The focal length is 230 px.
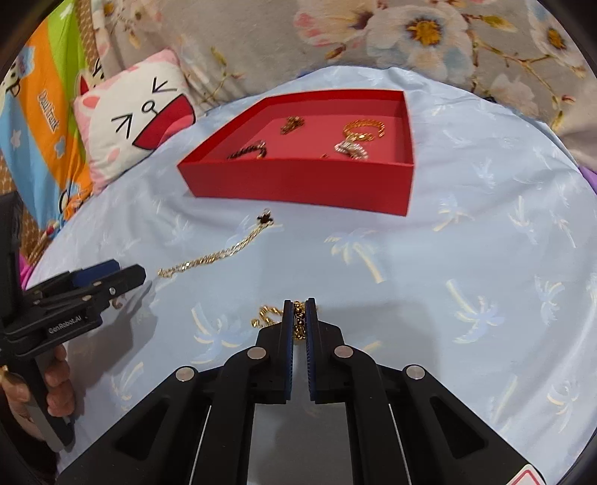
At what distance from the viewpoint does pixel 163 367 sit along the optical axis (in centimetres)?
12.5

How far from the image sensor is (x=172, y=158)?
1.269ft

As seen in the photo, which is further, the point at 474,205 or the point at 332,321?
the point at 474,205

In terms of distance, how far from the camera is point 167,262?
0.191 meters

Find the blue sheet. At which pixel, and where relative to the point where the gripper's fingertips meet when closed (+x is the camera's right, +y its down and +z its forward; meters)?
[429, 243], offset (0.095, -0.042, 0.024)

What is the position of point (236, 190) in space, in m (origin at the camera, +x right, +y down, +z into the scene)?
(-0.064, -0.061, 0.222)

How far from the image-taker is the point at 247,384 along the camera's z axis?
0.063m

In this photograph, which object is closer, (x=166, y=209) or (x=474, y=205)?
(x=474, y=205)

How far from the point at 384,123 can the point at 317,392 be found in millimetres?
349

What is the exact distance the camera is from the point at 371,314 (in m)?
0.130

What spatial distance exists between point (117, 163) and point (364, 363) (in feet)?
2.098

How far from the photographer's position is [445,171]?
0.667 feet

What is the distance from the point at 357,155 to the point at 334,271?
0.470ft

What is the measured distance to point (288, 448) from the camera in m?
0.087

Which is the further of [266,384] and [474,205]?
[474,205]

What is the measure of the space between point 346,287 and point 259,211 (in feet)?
0.368

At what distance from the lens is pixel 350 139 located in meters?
0.245

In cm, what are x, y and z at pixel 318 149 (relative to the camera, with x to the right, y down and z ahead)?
(2.4, -12.9, 27.2)

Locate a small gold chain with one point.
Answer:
(299,321)
